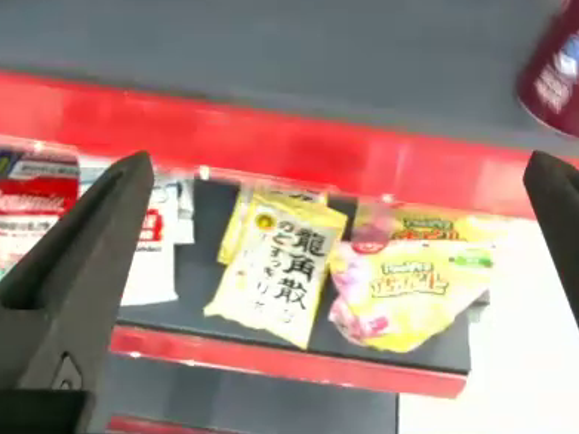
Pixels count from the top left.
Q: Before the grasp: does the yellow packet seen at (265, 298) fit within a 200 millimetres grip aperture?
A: Yes.
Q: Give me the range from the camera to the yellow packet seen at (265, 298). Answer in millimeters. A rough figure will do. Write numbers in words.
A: Six hundred two millimetres.
